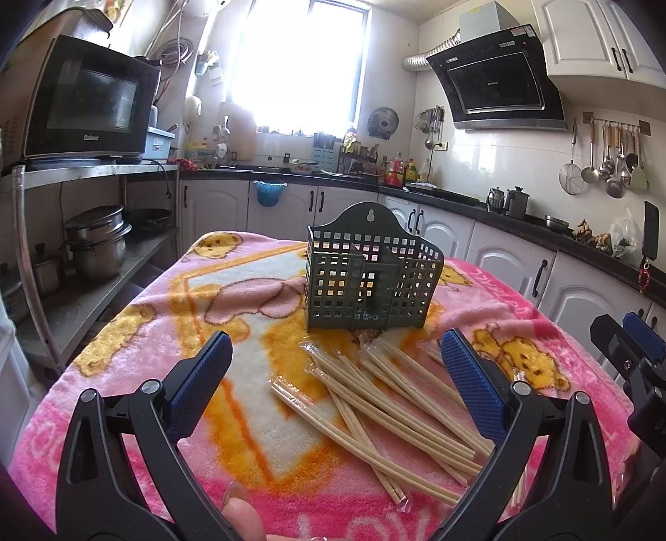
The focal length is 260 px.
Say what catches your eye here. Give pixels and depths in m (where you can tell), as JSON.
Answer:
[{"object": "pink cartoon blanket", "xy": [137, 345], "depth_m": 0.229}, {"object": "black microwave", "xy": [87, 100]}, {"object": "dark green lattice utensil basket", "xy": [370, 282], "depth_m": 0.341}, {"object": "wall", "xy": [542, 157]}]

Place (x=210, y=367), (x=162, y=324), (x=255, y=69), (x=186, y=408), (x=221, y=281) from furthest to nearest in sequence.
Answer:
(x=255, y=69)
(x=221, y=281)
(x=162, y=324)
(x=210, y=367)
(x=186, y=408)

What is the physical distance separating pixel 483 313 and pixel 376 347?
0.242 metres

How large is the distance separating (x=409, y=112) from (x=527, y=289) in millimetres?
2013

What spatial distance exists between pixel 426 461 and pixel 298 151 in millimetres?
2081

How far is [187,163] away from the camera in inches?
46.79

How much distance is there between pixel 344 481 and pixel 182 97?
1956 millimetres

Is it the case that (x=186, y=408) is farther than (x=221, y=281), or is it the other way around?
(x=221, y=281)

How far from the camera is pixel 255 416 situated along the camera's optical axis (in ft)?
0.614

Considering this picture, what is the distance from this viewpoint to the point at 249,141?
68.51 inches

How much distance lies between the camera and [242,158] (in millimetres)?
1755

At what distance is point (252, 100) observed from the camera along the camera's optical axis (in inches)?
67.03

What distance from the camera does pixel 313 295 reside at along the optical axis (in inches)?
12.25

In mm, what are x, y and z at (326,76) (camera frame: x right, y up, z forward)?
(-55, 1648, 1805)

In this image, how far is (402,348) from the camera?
307 millimetres

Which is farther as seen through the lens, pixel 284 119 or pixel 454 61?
pixel 284 119

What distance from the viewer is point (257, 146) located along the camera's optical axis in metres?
1.810

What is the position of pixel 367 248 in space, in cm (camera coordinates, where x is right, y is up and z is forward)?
(5.2, 2.5, 37.7)
